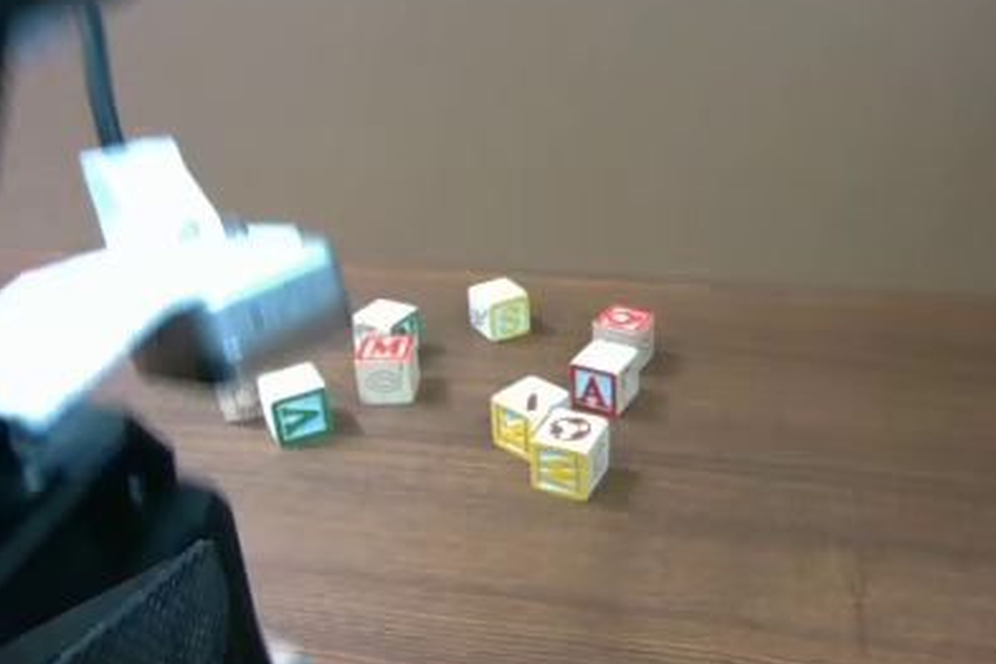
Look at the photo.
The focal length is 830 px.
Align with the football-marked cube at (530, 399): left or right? left
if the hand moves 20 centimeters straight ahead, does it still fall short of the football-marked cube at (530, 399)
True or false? true
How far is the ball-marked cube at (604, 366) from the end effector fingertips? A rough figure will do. about 37 centimeters
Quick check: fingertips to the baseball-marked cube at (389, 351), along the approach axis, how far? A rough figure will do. about 35 centimeters
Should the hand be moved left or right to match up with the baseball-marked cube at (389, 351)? left
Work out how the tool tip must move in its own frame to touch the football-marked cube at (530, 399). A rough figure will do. left: 5 centimeters, down: 16 centimeters, forward: 30 centimeters
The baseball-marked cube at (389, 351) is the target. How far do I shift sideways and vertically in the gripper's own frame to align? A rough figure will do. left: 14 centimeters, down: 15 centimeters
